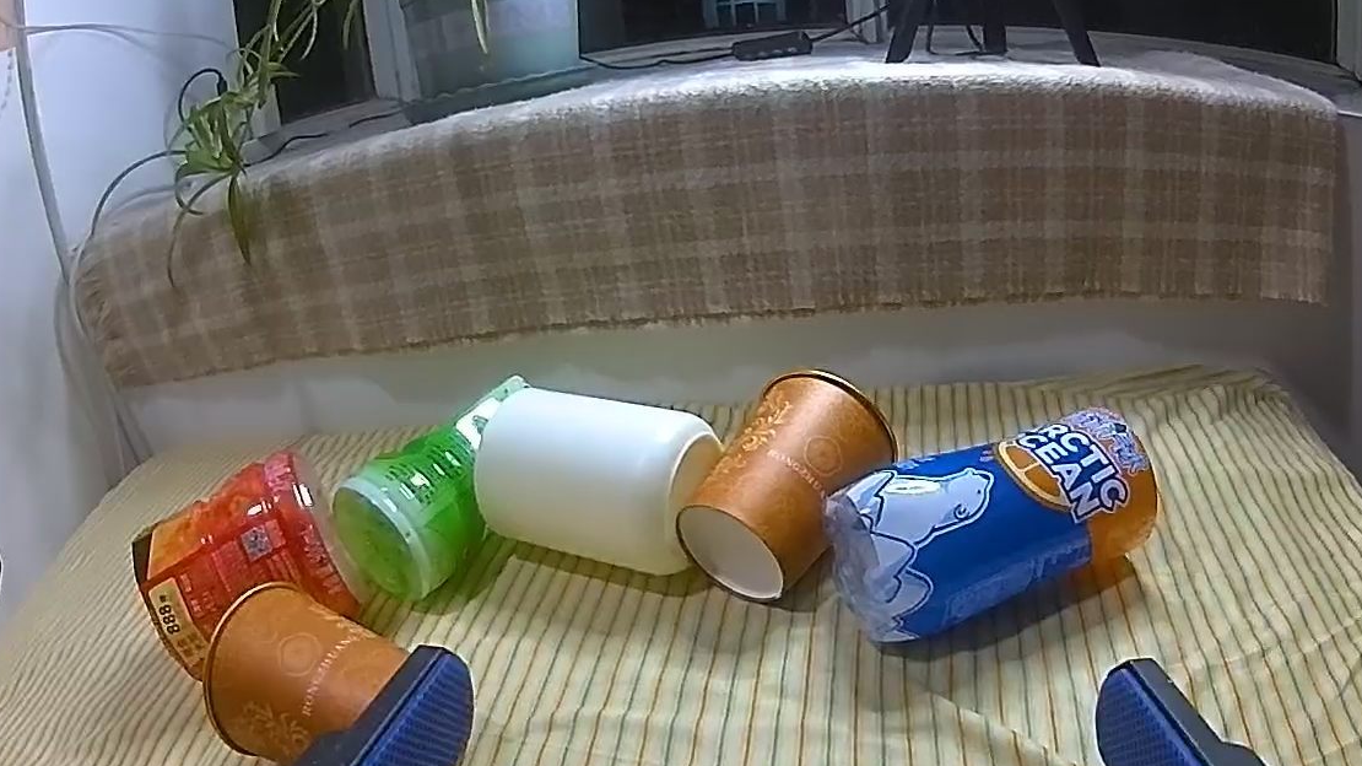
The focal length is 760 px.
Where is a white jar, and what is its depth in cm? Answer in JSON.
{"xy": [593, 480], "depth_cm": 30.7}
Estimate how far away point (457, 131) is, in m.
0.381
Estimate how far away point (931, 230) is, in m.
0.401
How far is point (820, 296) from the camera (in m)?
0.423
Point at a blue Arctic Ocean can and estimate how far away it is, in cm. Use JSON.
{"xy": [992, 538], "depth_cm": 26.2}
